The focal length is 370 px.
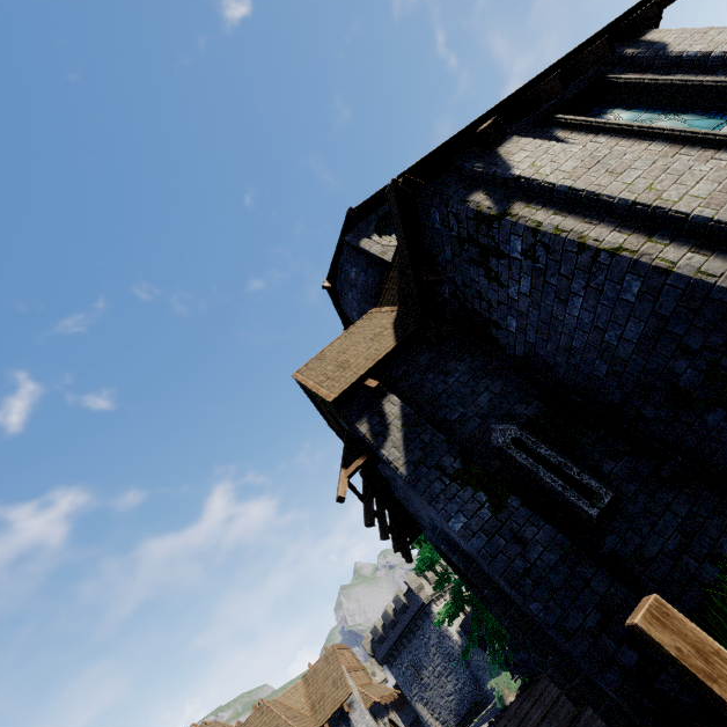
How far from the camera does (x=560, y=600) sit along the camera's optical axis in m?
4.61

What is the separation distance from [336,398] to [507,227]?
4015mm

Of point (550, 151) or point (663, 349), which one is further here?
point (550, 151)

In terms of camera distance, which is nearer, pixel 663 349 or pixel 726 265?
pixel 726 265

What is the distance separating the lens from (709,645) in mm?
3039

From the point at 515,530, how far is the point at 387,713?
2999cm

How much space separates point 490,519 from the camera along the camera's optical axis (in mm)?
5362

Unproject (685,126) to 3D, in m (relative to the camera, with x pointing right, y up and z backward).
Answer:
(4.65, 3.41, -5.31)

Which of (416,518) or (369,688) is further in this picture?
(369,688)

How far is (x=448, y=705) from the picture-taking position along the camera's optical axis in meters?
38.5

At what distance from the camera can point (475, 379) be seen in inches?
277

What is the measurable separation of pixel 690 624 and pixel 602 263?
3.55m

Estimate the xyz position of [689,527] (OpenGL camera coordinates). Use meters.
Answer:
(4.29, -2.14, -4.85)

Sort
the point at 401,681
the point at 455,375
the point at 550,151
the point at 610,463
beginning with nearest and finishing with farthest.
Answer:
the point at 550,151 → the point at 610,463 → the point at 455,375 → the point at 401,681

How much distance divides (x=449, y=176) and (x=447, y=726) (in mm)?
52252

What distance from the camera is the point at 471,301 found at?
676 centimetres

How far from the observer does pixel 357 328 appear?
10500mm

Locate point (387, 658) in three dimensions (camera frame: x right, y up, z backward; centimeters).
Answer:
(283, -3419, -4310)

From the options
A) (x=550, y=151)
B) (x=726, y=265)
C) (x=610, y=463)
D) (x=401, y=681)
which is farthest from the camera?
(x=401, y=681)

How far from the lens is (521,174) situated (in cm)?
504

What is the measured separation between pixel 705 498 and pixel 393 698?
29790 millimetres

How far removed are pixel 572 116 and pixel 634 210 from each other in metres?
2.66

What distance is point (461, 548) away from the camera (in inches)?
261
